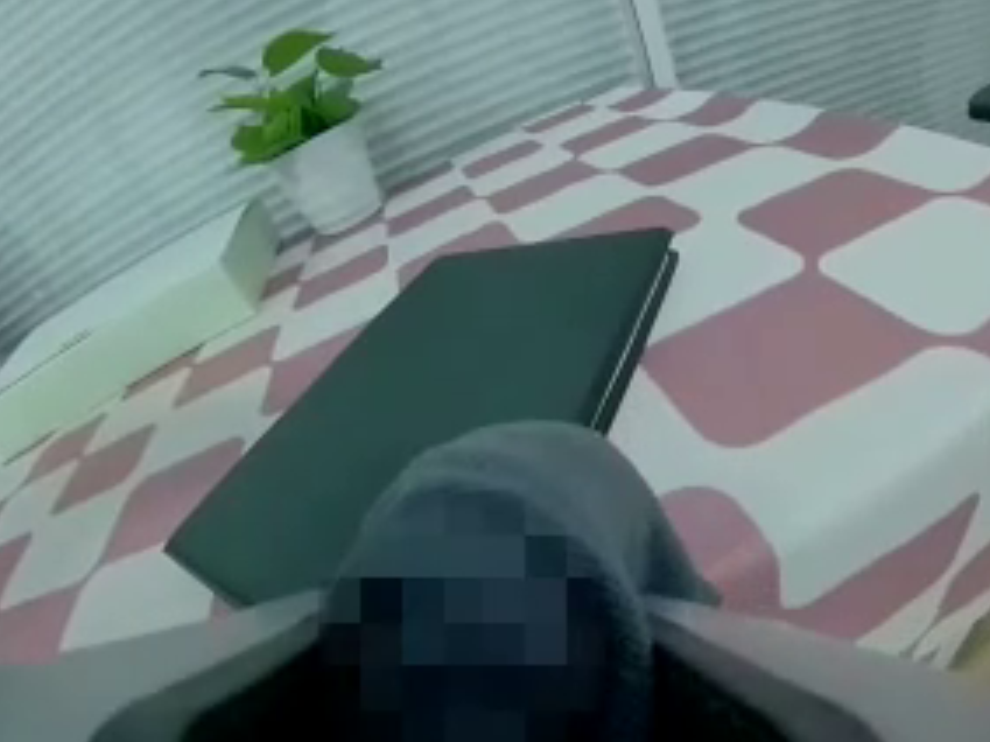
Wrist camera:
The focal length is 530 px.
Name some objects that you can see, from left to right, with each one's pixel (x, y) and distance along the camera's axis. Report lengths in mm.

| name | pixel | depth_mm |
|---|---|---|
| potted green plant | [299, 110] | 475 |
| dark green folder | [550, 330] | 207 |

